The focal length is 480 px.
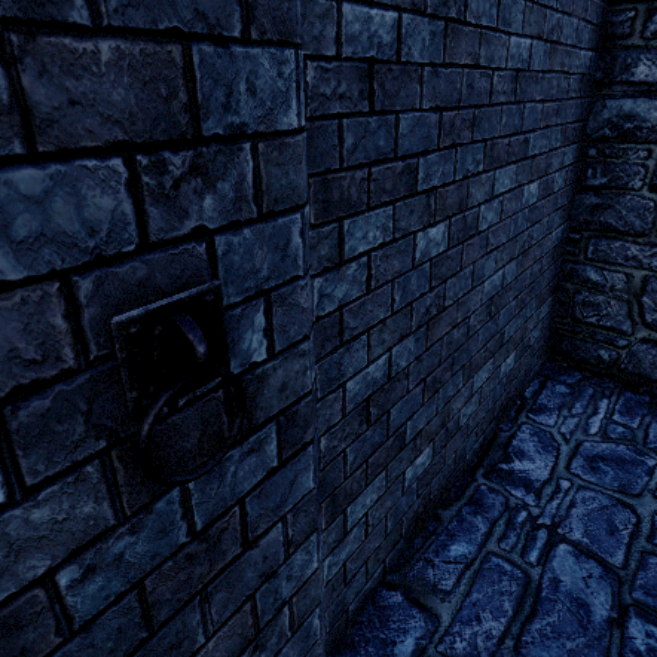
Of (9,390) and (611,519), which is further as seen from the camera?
(611,519)

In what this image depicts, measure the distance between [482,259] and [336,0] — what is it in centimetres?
195

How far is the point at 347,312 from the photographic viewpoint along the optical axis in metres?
2.02

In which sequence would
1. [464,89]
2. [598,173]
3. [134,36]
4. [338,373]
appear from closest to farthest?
[134,36] → [338,373] → [464,89] → [598,173]

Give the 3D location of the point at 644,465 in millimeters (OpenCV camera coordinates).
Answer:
(2616, 1118, 3936)

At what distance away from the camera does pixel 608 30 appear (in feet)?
12.3

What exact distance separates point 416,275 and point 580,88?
8.91 ft

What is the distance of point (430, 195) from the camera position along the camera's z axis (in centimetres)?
227

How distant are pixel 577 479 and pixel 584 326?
69.5 inches

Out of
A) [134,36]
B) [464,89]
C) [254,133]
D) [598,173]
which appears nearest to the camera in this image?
[134,36]

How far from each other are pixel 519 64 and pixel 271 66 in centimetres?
232

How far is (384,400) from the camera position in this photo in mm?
2509

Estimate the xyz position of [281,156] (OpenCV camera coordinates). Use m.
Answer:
(-0.11, -0.41, 1.09)

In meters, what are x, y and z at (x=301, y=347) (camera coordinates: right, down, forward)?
(-0.07, 0.05, 1.36)

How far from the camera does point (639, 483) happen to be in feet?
12.4

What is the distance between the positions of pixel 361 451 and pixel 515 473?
6.75 ft

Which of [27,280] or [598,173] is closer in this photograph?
[27,280]

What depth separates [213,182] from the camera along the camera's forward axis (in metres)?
0.98

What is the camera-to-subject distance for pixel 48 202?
0.77 meters

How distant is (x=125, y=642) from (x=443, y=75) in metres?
2.29

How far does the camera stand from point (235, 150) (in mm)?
994

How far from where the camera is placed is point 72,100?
2.42 feet
